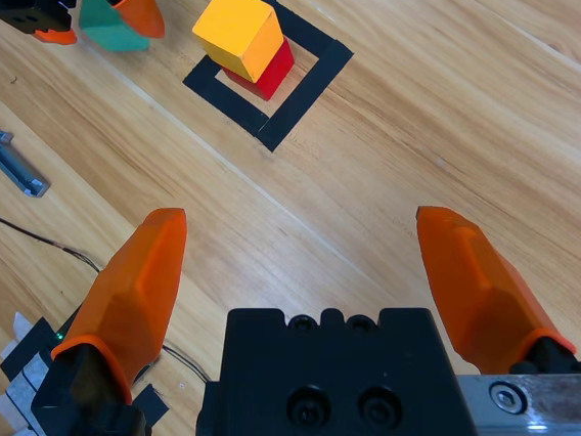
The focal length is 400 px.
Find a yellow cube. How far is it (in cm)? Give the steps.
Pixel: (237, 31)
Edge pixels: (206, 9), (274, 54)
Size in pixels = √((274 - 206)² + (54 - 9)²) = 82 px
Real size ≈ 5.3 cm
Depth = focal length · real size / size in pixels = 400 · 5.3 / 82 = 25.9 cm
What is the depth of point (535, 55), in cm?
29.5
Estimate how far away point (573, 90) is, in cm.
28.8
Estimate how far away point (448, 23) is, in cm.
30.9
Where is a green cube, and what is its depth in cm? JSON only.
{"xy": [103, 26], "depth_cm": 31.3}
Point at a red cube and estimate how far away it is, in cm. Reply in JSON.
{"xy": [264, 88], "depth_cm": 30.3}
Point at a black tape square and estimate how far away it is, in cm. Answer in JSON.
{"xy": [269, 129], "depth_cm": 32.2}
